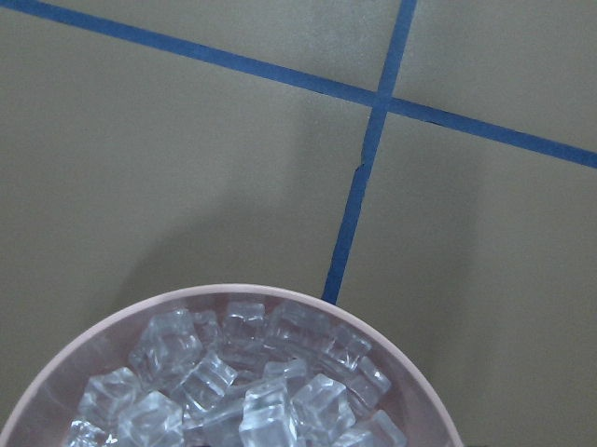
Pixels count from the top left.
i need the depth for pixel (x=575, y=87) around 0.282 metres
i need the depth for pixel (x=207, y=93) around 0.277 metres
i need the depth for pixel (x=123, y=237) around 0.273 metres
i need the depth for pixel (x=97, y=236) around 0.273 metres
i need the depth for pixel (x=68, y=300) around 0.271 metres
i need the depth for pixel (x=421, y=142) around 0.279 metres
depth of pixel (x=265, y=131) around 0.277 metres
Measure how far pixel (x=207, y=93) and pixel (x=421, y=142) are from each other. around 0.141 metres
